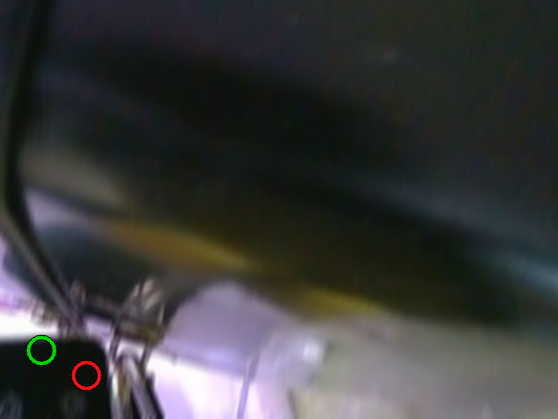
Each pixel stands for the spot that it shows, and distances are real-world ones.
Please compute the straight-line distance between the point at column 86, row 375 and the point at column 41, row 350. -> 15 millimeters
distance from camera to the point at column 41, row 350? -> 198 millimeters
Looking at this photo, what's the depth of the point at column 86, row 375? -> 201 millimeters
